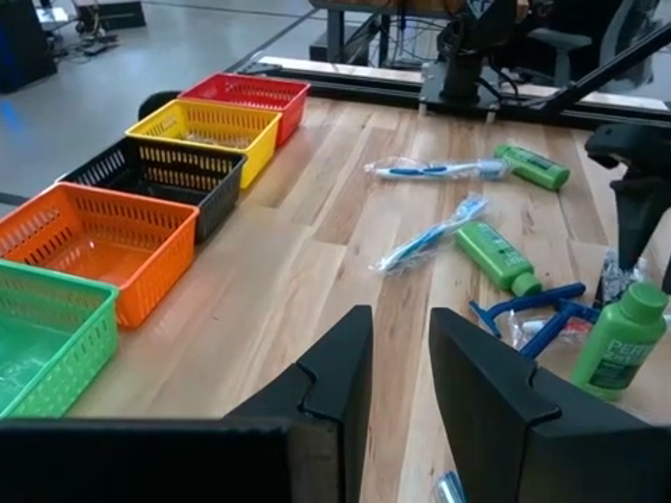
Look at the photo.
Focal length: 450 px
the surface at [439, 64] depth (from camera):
82 cm
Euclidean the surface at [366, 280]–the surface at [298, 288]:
6 cm
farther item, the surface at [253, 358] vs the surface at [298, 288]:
the surface at [298, 288]
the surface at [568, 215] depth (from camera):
50 cm
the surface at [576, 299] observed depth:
40 cm
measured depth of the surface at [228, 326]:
38 cm
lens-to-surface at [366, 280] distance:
42 cm
